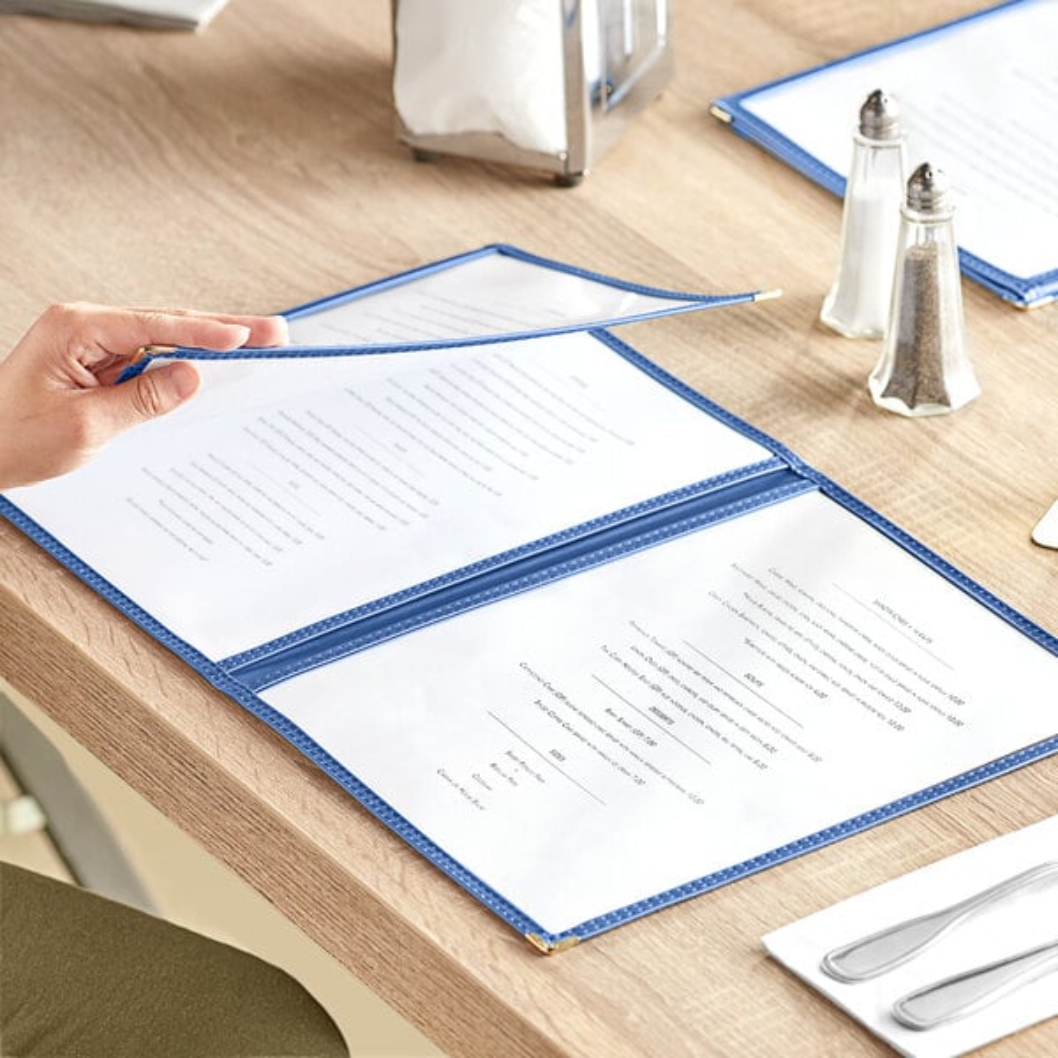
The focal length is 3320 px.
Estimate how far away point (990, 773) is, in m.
1.097
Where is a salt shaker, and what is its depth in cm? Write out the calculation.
Pixel: (926, 309)
Opposite edges: (923, 415), (928, 163)
Apparent size = √((928 - 923)² + (415 - 163)²) = 252 px
True size ≈ 9.5 cm
Depth = focal length × true size / apparent size = 3320 × 9.5 / 252 = 125.2 cm
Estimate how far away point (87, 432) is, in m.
1.212
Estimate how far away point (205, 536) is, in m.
1.229
